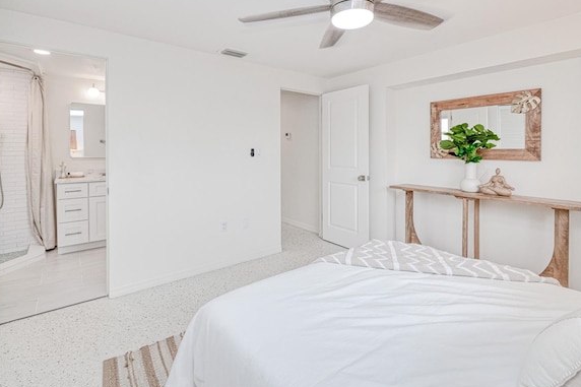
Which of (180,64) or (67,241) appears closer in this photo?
(180,64)

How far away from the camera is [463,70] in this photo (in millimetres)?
3245

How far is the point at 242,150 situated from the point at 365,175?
5.03 feet

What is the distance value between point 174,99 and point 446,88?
2.86m

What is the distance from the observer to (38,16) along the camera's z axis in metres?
2.64

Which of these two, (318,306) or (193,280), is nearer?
(318,306)

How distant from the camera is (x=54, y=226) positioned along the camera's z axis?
14.8 ft

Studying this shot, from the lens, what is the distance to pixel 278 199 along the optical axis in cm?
429

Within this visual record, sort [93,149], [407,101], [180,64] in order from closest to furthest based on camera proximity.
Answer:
[180,64] < [407,101] < [93,149]

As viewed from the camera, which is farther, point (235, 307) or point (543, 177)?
point (543, 177)

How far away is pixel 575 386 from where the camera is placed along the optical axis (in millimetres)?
777

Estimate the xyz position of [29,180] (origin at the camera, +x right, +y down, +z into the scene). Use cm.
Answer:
(-328, -17, 439)

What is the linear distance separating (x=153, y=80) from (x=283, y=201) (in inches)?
134

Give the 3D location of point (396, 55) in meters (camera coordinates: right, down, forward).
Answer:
(1.13, -1.47, 3.60)

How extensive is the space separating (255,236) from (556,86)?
10.9 ft

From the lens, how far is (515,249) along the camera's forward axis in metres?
3.26

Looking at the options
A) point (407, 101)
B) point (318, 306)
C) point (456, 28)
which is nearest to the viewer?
point (318, 306)

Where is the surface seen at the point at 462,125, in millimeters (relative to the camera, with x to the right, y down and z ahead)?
(1647, -650, 3206)

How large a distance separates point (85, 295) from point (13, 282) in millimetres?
892

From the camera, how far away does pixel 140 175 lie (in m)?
3.20

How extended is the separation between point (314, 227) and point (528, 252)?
2.97 m

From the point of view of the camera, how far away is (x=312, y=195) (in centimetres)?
549

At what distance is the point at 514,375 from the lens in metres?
0.94
